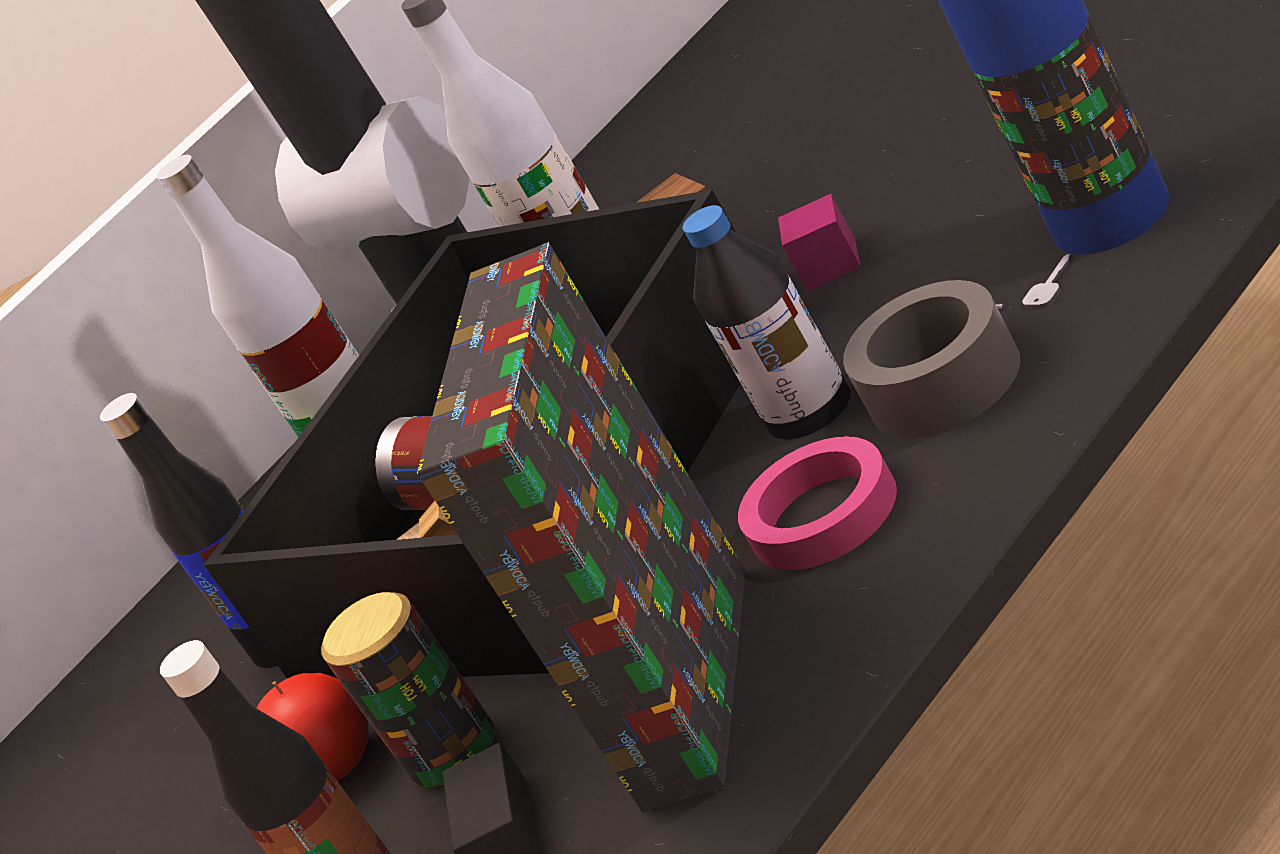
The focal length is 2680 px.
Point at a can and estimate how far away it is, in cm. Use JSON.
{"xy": [406, 686], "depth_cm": 171.5}
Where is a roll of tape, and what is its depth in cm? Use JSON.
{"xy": [943, 379], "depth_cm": 178.8}
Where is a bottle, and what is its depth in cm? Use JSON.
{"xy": [267, 766], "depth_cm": 158.8}
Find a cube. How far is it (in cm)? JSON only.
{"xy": [819, 242], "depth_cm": 202.5}
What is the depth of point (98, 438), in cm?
214.4
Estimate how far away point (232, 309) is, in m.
2.04
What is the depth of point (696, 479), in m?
1.91
